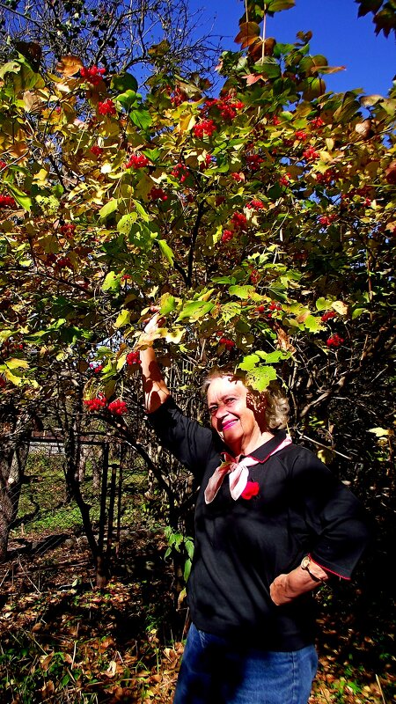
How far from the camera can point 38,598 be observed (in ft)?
15.6

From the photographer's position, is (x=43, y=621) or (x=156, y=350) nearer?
(x=156, y=350)

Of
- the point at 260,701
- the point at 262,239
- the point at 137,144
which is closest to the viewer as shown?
the point at 260,701

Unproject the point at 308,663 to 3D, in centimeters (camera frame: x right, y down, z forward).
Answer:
(37, 104, 142)

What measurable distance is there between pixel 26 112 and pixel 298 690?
7.47ft

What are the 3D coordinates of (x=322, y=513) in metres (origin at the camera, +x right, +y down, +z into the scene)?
(0.39, 0.51, 1.34)

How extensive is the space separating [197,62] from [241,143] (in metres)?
6.38

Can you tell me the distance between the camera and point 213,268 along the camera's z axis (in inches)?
122

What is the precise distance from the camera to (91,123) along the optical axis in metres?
2.01

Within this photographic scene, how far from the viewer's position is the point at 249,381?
1.57m

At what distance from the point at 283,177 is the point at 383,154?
542 millimetres

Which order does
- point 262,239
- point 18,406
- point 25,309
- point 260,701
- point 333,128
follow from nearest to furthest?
1. point 260,701
2. point 333,128
3. point 262,239
4. point 25,309
5. point 18,406

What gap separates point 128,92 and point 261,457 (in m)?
1.38

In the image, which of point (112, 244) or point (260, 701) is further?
point (112, 244)

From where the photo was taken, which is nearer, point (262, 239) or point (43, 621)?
point (262, 239)

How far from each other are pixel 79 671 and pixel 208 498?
244 cm

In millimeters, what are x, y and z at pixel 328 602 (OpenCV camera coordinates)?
(1433, 2746, 4656)

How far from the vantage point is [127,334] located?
186cm

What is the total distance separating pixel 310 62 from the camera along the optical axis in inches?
76.6

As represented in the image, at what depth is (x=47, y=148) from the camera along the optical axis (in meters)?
2.03

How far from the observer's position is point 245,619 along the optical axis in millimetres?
1406

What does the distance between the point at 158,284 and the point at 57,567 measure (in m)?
5.12

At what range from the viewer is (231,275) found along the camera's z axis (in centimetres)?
218
